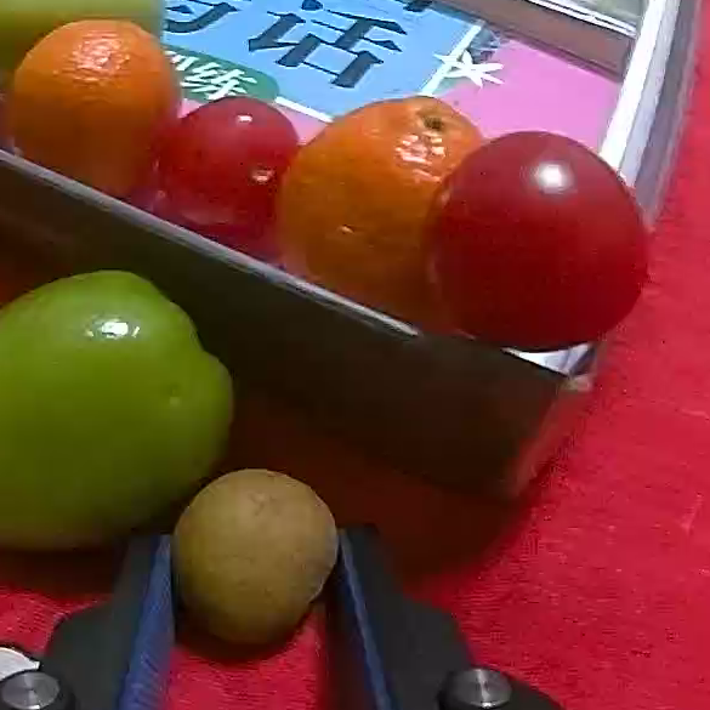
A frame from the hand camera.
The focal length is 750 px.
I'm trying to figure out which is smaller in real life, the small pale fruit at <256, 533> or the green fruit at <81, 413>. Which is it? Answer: The small pale fruit.
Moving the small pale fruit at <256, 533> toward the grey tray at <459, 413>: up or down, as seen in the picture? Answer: Up.
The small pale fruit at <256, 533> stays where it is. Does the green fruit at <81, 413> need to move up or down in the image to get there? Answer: Down.
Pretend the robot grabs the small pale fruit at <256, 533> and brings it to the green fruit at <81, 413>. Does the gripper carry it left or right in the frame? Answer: Left.
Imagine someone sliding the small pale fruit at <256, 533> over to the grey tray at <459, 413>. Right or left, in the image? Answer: Right.
